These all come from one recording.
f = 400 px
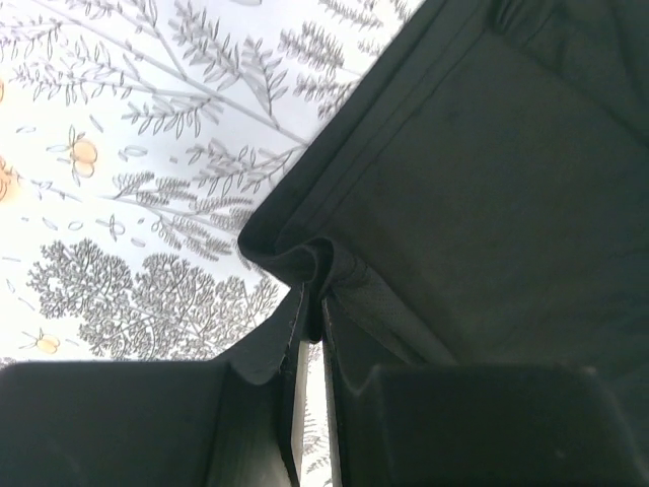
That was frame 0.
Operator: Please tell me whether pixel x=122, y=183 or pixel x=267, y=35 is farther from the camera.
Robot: Pixel x=122, y=183.
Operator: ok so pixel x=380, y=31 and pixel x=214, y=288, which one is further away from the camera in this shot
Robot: Pixel x=214, y=288.
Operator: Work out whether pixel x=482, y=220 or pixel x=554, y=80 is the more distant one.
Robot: Pixel x=482, y=220.
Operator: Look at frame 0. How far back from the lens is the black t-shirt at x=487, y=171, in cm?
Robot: 16.4 centimeters.
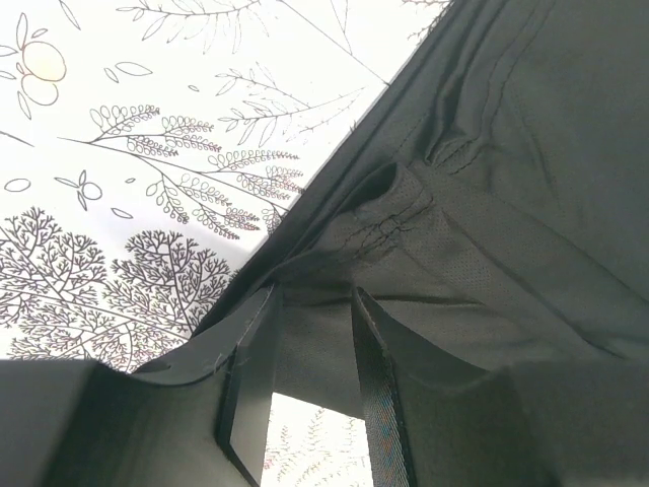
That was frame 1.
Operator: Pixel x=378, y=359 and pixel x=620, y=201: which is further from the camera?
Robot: Pixel x=620, y=201.
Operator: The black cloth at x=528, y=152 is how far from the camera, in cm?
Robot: 14.2 centimeters.
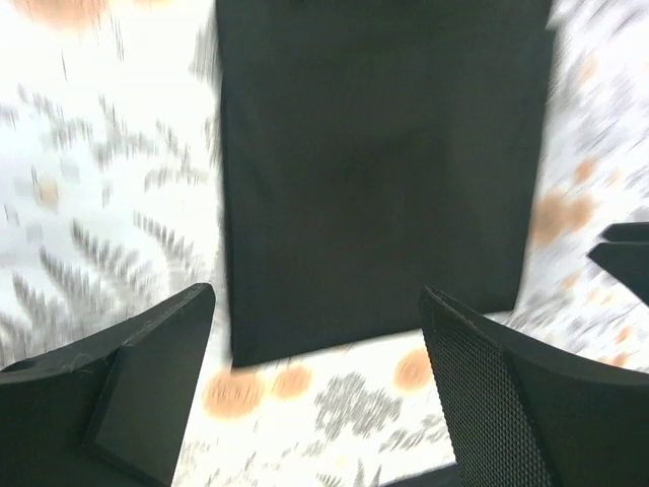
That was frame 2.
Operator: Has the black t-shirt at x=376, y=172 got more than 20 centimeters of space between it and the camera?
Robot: Yes.
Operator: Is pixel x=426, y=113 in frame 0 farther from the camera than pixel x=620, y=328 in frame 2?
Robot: No.
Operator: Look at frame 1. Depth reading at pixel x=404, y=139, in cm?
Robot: 13.3 centimeters.
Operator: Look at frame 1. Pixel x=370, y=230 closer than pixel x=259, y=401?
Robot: No.
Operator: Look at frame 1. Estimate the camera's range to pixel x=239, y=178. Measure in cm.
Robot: 13.0 centimeters.
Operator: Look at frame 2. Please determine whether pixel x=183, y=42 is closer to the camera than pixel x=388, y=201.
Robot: Yes.
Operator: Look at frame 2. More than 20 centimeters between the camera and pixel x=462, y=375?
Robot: No.
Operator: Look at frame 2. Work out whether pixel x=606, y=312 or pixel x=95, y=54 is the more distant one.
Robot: Pixel x=606, y=312.
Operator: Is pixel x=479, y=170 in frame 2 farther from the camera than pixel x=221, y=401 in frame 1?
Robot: Yes.
